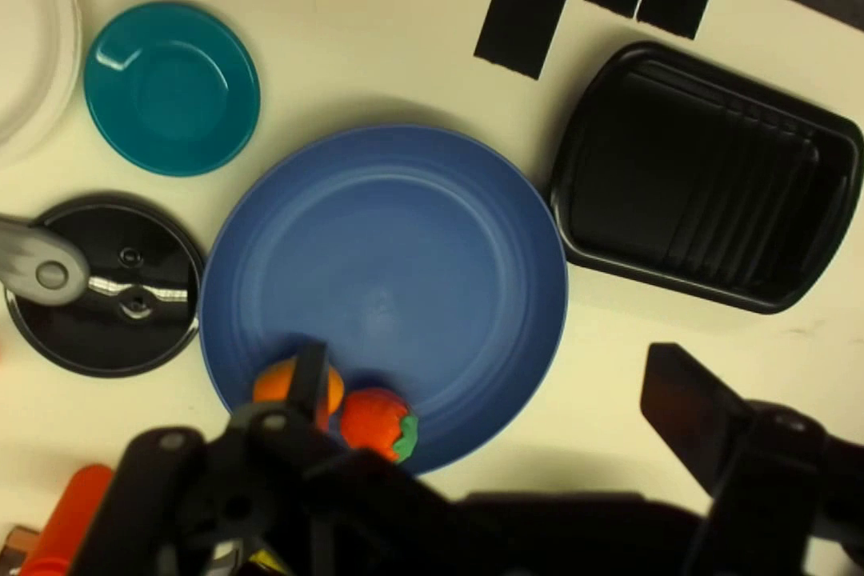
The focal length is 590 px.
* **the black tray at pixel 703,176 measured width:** 15.6 cm
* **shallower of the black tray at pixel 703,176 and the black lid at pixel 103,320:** the black lid
